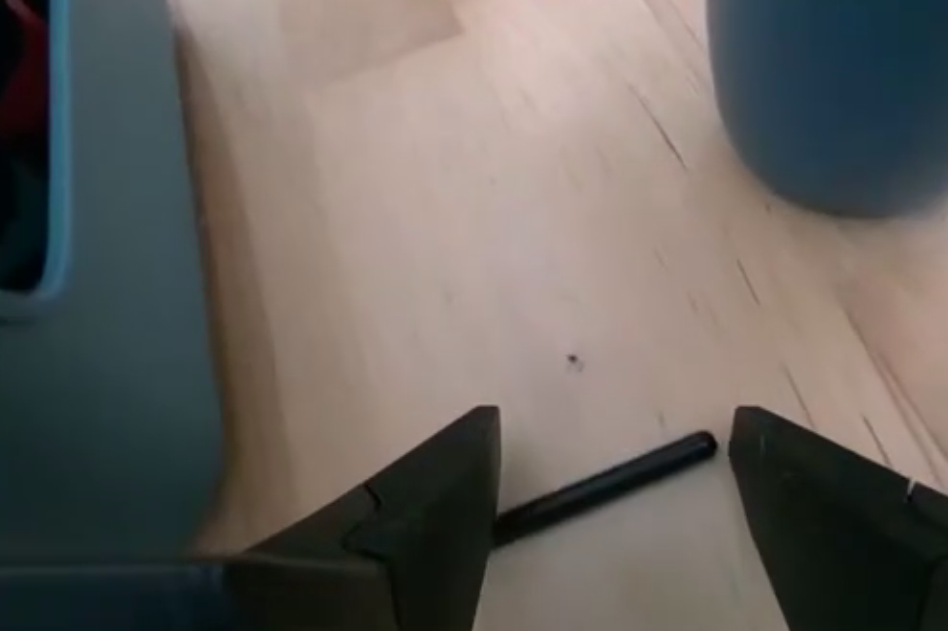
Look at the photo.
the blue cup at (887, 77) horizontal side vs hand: right
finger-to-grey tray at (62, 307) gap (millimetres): 87
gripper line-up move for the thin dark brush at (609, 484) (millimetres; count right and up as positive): [-3, -5]
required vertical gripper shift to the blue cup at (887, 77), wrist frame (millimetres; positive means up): +59
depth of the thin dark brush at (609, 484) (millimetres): 105
